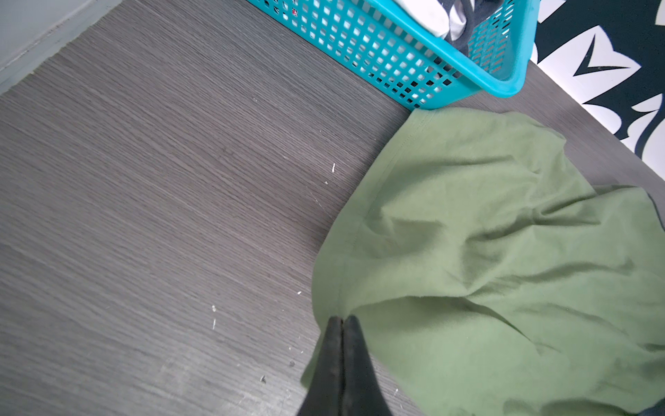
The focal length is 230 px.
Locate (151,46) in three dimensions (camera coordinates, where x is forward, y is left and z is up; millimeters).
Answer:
(218, 176, 135)

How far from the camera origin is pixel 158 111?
0.208m

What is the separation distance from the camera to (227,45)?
241 mm

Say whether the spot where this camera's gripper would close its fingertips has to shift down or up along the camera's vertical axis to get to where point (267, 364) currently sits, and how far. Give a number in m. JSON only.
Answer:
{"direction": "down", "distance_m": 0.074}

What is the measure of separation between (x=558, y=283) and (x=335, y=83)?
359 mm

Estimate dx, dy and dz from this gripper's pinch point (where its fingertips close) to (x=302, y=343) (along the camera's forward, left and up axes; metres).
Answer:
(0.108, 0.030, -0.065)

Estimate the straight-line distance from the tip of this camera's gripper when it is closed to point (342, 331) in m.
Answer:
0.014

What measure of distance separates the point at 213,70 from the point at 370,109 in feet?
0.559

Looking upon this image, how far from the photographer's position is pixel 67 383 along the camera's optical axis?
0.506ft

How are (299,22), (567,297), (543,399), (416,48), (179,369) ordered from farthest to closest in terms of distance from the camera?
(567,297) > (543,399) > (299,22) > (416,48) > (179,369)

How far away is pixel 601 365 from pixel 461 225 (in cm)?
25.5

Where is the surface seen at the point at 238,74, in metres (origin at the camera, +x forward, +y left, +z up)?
(0.239, 0.102, 0.122)

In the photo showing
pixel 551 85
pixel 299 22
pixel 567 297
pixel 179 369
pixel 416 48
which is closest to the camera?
pixel 179 369

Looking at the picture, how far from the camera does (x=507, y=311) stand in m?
0.269

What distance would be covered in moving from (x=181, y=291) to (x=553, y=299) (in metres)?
0.414

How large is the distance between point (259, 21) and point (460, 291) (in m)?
0.348

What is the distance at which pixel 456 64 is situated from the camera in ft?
0.615

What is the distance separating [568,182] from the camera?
0.340 m

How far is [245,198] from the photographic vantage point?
214 mm

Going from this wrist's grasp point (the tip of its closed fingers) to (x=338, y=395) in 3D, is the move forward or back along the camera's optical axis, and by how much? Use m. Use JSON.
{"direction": "back", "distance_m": 0.035}

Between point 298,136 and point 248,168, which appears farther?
point 298,136

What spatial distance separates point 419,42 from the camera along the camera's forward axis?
7.15 inches

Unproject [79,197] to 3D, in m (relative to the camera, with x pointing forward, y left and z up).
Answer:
(0.178, 0.198, 0.002)

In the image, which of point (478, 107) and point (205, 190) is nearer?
point (205, 190)

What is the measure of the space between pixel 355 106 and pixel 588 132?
463 mm

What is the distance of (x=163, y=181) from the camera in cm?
19.7

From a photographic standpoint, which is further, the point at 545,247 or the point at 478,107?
the point at 478,107
